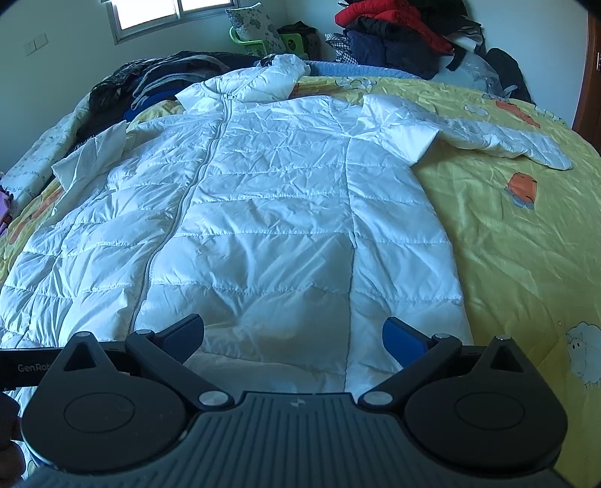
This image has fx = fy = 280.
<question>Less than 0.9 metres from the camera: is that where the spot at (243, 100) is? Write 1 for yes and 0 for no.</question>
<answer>1</answer>
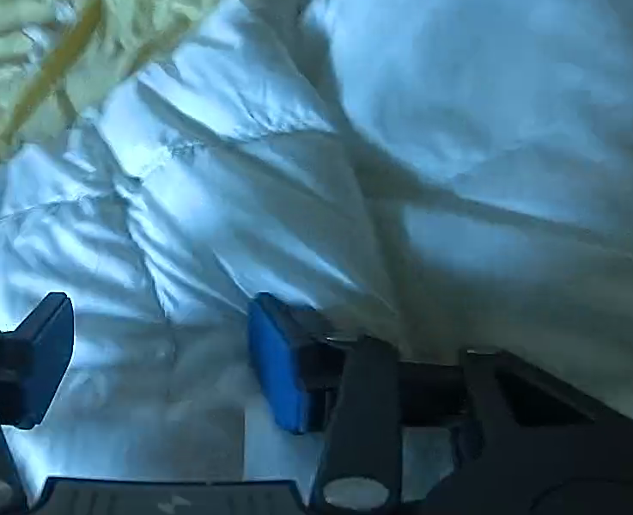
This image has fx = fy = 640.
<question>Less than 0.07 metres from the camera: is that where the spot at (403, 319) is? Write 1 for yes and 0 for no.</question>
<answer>0</answer>
